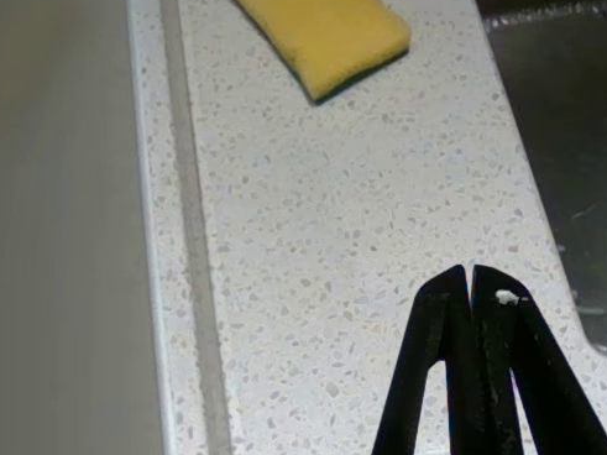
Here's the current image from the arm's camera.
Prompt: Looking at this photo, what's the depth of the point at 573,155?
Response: 64.7 centimeters

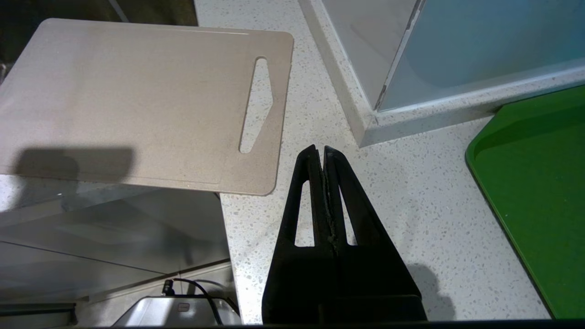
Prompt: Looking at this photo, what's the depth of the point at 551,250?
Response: 39.6 centimeters

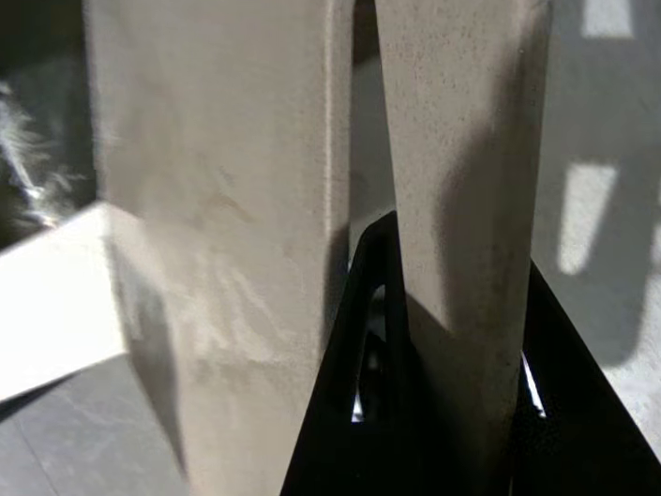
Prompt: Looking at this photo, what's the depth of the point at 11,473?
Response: 189.7 centimeters

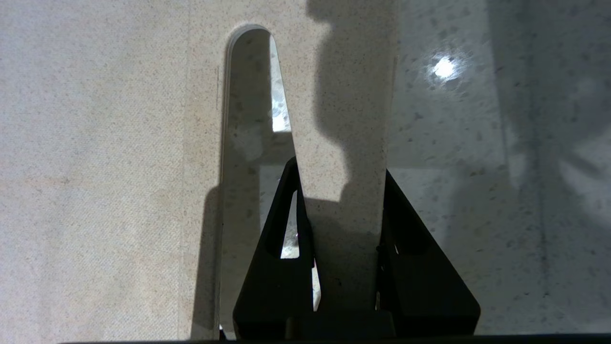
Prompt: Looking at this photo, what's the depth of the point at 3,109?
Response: 16.8 centimeters

